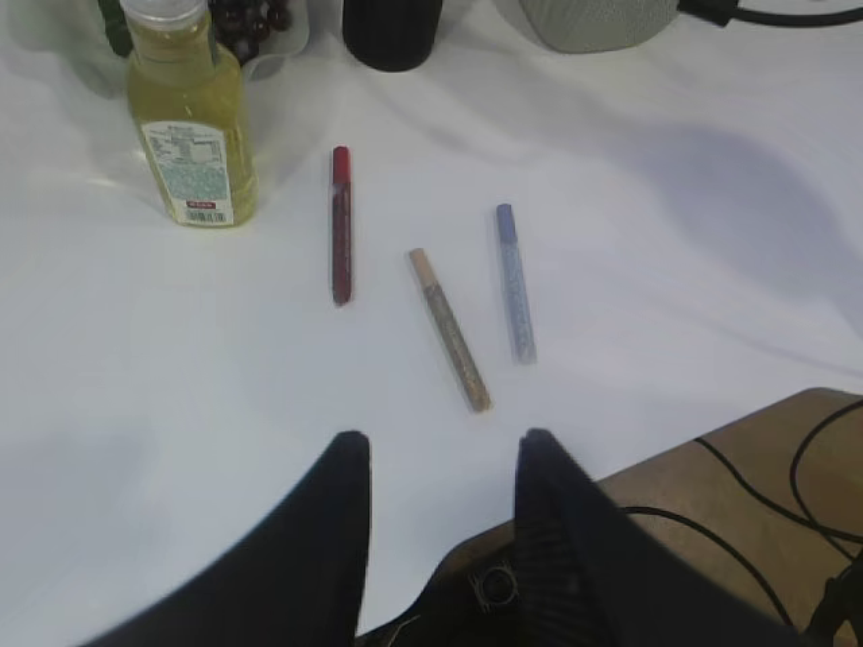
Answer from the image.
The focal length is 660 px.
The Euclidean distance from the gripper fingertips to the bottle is 31cm.
